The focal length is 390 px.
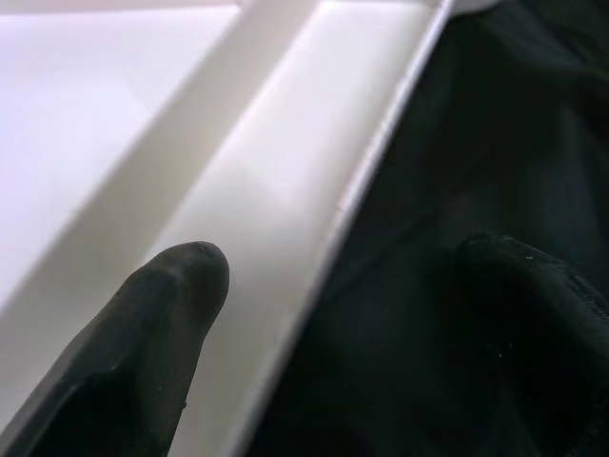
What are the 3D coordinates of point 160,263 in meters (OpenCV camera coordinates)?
(-0.030, 0.007, 0.078)

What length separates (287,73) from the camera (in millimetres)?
151

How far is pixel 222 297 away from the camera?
0.089 metres

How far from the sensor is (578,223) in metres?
0.107

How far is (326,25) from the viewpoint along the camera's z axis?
0.159m

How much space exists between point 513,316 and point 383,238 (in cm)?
4.0

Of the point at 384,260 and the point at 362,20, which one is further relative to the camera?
the point at 362,20

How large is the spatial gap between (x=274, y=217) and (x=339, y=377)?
0.052 meters

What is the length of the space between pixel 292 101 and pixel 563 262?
0.102 metres

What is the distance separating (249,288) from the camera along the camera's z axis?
10.5 centimetres

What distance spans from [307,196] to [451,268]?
1.86 inches

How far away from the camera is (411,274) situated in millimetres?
103

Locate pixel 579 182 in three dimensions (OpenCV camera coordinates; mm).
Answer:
(78, -14, 112)

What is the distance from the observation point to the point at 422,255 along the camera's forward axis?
0.105m

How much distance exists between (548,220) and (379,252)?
0.158 ft

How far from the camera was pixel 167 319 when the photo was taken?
0.066m

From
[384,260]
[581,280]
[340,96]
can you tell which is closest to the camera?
[581,280]

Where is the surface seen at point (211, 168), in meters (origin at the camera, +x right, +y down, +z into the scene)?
(-0.034, -0.021, 0.133)

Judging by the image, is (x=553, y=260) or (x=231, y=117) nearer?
(x=553, y=260)

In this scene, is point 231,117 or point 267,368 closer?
point 267,368

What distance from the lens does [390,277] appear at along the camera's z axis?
0.102 m

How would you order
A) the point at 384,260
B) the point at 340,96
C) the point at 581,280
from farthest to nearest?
the point at 340,96 → the point at 384,260 → the point at 581,280

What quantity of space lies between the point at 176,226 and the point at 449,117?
9.4cm
